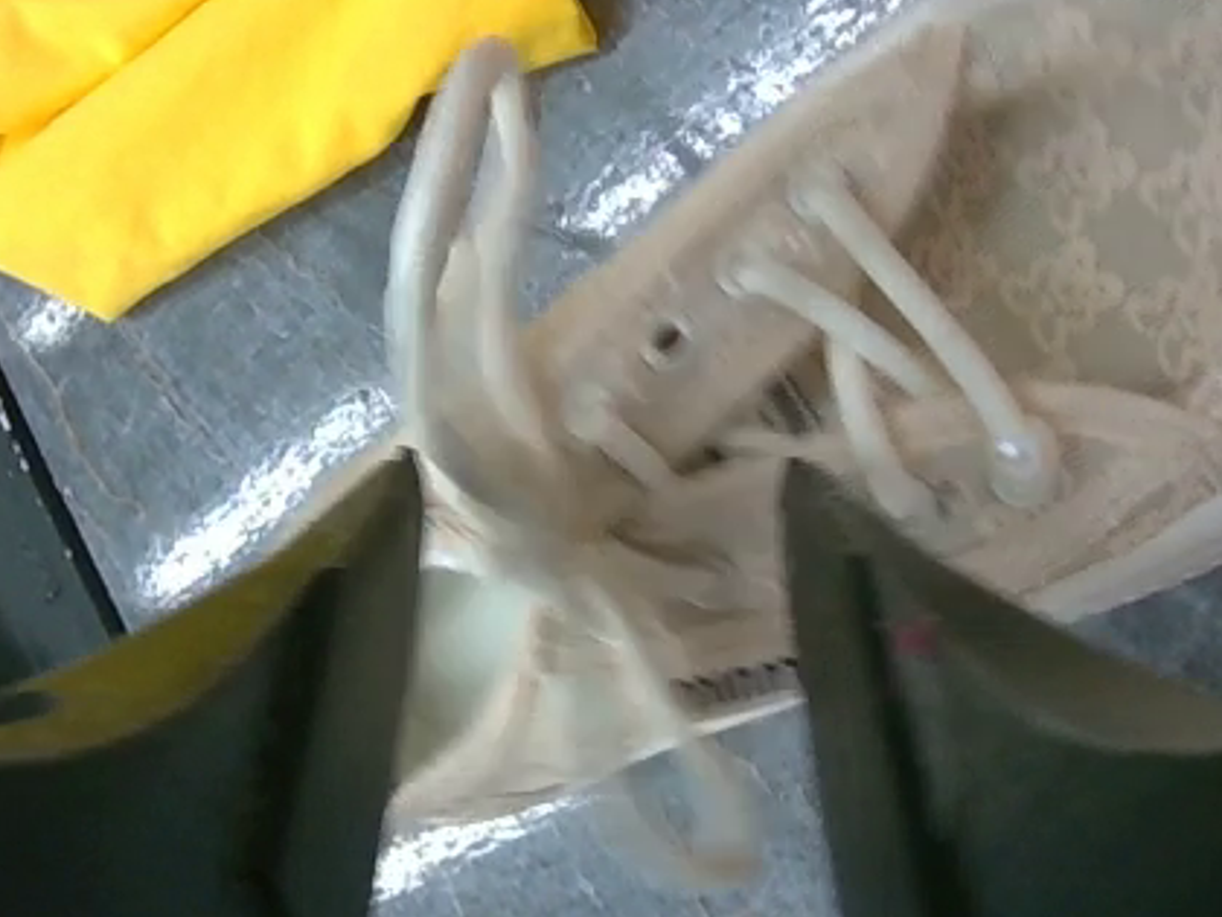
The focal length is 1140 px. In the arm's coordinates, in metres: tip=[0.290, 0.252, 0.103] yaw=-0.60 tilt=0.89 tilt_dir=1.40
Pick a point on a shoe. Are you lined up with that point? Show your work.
Shoe: at (1156, 228)
Going straight down, the gripper lands at: (654, 468)
Error right in the picture ≈ 0.063 m
Error up in the picture ≈ 0.033 m
Picture right, in the arm's axes = (cos(yaw), sin(yaw)) = (cos(-0.60), sin(-0.60)) = (0.825, -0.565)
Picture up, in the arm's axes = (-sin(yaw), cos(yaw)) = (0.565, 0.825)
Move = error right · picture right + error up · picture up = 0.063 · (0.825, -0.565) + 0.033 · (0.565, 0.825) = (0.071, -0.008) m
Target = tip + move = (0.290, 0.252) + (0.071, -0.008) = (0.361, 0.244) m
Length of the move = √(0.071² + (-0.008)²) = 0.071 m
Lined up (within 0.02 m)? 0.071 ≥ 0.02, so no
